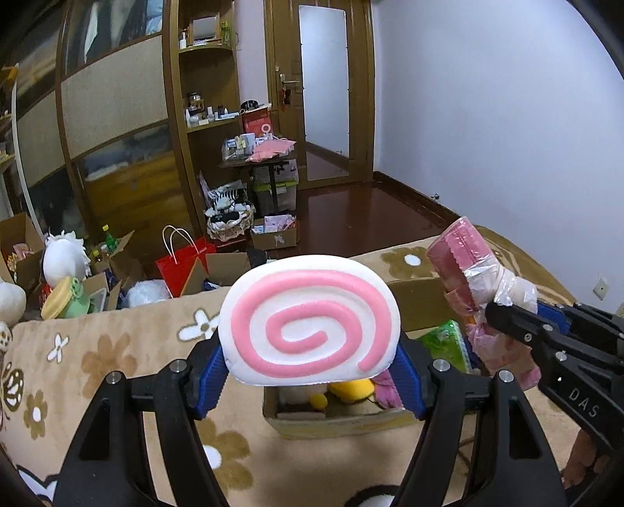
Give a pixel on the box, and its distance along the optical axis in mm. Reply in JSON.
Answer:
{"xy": [343, 425], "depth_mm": 171}

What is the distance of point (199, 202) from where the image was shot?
3.823 ft

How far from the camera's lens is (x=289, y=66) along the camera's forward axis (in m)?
1.376

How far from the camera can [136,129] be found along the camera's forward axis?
2.705 ft

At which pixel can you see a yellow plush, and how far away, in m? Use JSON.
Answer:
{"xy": [351, 390], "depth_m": 0.232}

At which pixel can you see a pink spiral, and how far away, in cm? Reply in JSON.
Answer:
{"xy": [310, 318], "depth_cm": 8.8}

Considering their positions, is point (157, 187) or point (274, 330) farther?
point (157, 187)

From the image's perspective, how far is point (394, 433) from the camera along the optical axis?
0.211 m

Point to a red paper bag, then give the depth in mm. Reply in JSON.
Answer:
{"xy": [183, 261], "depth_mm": 766}

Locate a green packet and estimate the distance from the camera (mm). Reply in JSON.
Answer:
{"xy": [445, 339], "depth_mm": 198}

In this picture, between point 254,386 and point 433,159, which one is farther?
point 433,159

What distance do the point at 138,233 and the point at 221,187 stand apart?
23.05 inches

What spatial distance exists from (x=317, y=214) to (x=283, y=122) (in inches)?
29.57

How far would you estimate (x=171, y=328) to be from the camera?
355mm

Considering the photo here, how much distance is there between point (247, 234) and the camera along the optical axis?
1.241 meters

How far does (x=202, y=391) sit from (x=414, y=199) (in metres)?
1.949

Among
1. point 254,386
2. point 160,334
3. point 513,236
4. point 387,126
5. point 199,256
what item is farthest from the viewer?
point 387,126

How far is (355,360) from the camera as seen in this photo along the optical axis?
86mm

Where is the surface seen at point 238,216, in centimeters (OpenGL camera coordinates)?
(-36.1, 19.6, -118.5)

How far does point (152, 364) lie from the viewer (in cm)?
29.1

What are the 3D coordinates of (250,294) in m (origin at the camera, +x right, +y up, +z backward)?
(-0.022, -0.015, -0.088)

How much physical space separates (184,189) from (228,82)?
26.53 inches
